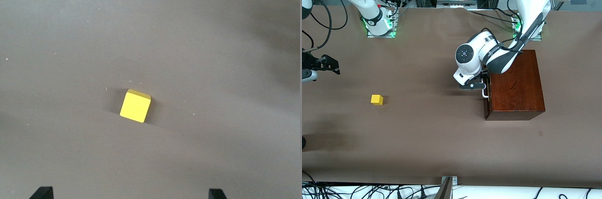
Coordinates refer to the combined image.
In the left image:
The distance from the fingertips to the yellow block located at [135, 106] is 35.3 centimeters.
